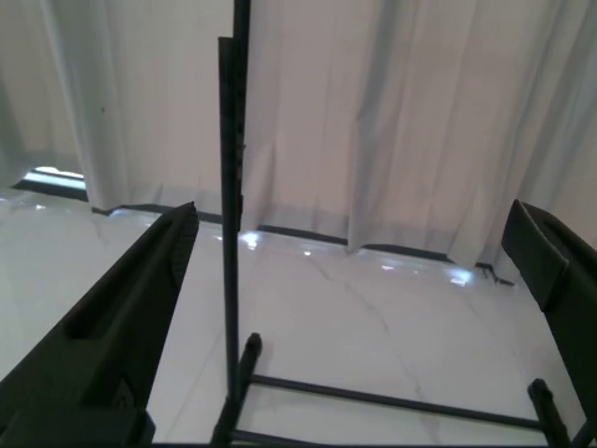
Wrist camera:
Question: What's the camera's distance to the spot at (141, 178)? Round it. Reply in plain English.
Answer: The range from the camera to the spot at (141, 178) is 1.5 meters.

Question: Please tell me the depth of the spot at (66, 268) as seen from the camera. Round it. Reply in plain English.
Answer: The depth of the spot at (66, 268) is 1.2 meters.

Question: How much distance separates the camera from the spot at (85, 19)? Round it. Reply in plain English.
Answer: The spot at (85, 19) has a depth from the camera of 1.3 meters.

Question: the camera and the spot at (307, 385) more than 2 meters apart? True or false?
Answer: False

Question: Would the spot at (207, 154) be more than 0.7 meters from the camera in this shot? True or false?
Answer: True

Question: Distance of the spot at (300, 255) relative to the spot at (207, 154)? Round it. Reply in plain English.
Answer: From the spot at (207, 154) to the spot at (300, 255) it is 0.5 meters.

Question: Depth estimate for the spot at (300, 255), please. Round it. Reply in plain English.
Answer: From where the picture was taken, the spot at (300, 255) is about 1.4 meters away.

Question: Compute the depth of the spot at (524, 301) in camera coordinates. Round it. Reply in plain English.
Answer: Along the camera's viewing axis, the spot at (524, 301) is 1.3 meters out.

